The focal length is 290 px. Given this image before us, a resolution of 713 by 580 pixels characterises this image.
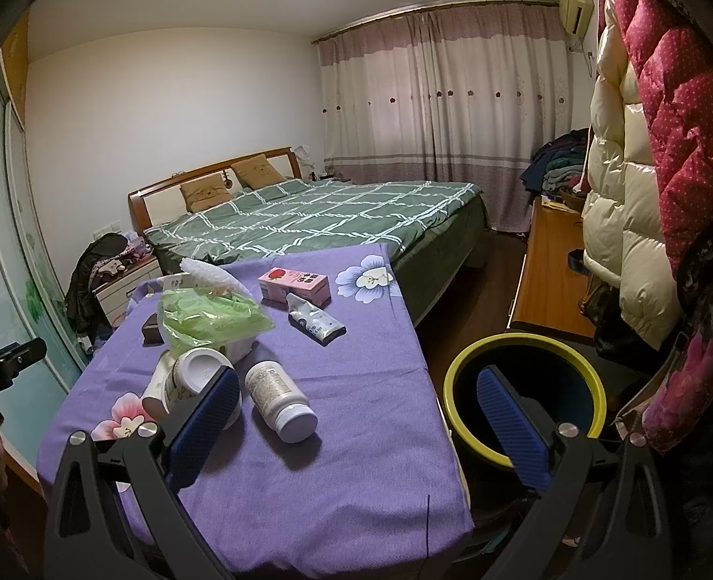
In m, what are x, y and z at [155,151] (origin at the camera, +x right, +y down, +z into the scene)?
(-1.755, -1.209, 1.850)

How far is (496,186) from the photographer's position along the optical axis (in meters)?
2.48

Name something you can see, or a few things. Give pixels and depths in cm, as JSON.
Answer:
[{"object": "bin", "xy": [525, 353], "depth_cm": 38.8}, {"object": "table", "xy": [360, 451], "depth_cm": 22.8}, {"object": "pill bottle", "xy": [279, 401], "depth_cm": 23.5}]

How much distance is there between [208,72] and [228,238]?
204.7cm

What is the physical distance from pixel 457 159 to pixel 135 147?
10.109 ft

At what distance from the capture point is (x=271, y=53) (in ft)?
7.92

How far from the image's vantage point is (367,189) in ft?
7.30

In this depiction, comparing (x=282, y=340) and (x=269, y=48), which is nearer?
(x=282, y=340)

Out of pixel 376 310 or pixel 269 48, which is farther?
pixel 269 48

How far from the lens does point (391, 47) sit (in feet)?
7.72

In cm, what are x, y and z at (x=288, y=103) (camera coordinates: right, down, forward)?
(-80.1, -219.3, 282.2)

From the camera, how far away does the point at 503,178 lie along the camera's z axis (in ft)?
7.89

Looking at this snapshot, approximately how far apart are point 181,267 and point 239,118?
2841 mm

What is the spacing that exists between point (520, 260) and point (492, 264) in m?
0.29

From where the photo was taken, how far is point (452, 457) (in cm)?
20.5

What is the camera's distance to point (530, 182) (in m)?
1.86

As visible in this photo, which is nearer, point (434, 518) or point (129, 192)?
point (434, 518)

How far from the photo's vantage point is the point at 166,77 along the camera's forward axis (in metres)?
1.67
